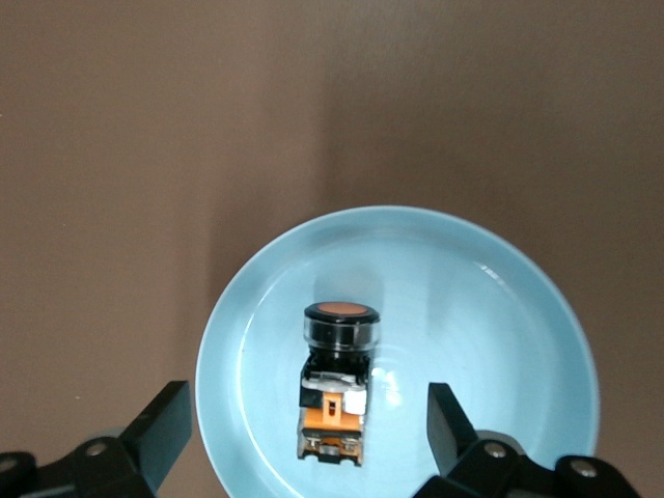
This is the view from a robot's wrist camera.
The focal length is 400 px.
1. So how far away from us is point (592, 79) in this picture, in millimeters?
183
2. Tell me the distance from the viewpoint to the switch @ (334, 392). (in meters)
0.174
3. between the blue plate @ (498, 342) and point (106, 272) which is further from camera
point (106, 272)
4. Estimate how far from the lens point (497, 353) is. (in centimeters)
19.2
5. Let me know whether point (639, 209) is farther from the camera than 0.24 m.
no
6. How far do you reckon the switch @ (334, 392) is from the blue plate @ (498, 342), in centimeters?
8.2
